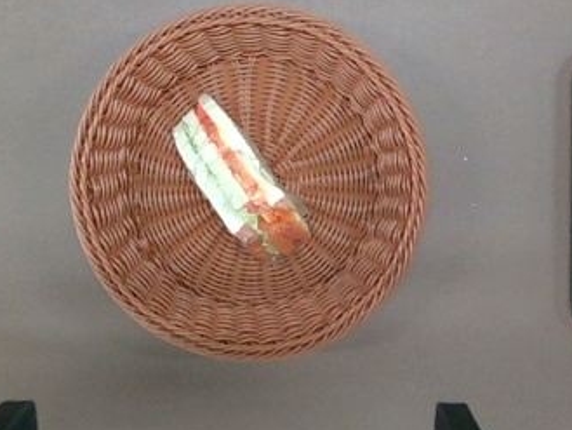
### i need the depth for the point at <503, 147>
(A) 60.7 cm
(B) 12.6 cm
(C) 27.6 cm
(A)

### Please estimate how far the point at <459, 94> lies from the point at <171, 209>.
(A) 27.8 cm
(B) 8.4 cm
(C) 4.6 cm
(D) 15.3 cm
(A)

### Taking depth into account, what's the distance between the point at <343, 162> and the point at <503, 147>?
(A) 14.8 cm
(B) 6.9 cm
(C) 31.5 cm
(A)

